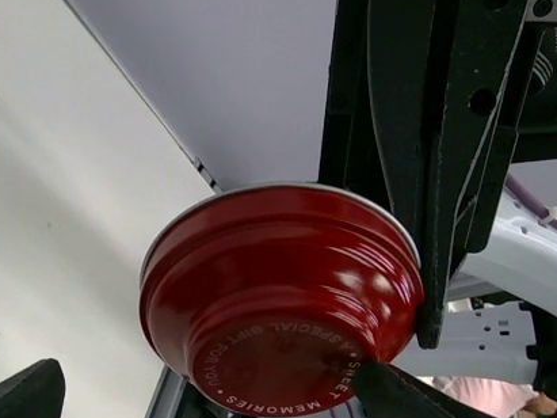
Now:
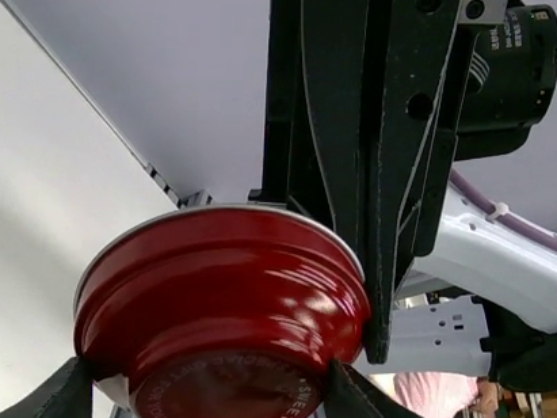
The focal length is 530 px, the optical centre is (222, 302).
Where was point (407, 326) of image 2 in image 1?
[449, 330]
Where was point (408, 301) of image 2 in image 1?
[451, 306]
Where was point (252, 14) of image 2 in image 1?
[307, 11]
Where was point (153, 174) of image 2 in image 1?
[200, 168]
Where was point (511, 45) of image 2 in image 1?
out of view
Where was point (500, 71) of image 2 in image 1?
out of view
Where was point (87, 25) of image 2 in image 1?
[143, 21]
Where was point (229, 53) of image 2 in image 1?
[282, 50]
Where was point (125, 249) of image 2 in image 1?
[188, 238]
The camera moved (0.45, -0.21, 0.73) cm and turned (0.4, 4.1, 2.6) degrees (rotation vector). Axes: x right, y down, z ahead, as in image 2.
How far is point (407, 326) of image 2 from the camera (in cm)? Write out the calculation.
In image 1: (449, 330)
Lens distortion: small
Corrected for the turn = (449, 330) rotated by (-0.4, -4.1, -2.6) degrees = (407, 324)
Shift in y = 324 - 326 = -2 px, too small to triangulate
Depth ≈ 47.8 cm
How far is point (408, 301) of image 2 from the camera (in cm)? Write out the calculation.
In image 1: (451, 306)
Lens distortion: small
Corrected for the turn = (451, 306) rotated by (-0.4, -4.1, -2.6) degrees = (407, 300)
Shift in x = 407 - 408 = -1 px, too small to triangulate
Depth ≈ 83.5 cm
